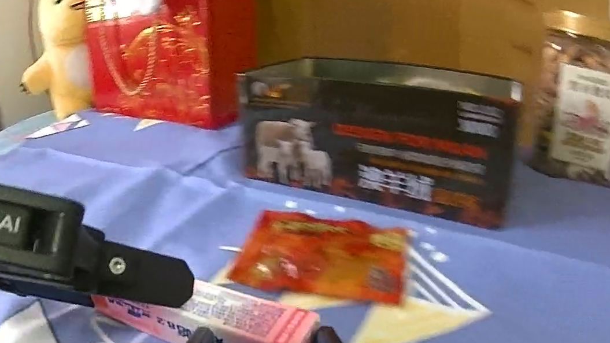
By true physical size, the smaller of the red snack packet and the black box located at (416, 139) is the red snack packet.
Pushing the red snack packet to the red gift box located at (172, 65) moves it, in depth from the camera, farther
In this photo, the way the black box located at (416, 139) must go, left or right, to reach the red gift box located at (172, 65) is left.
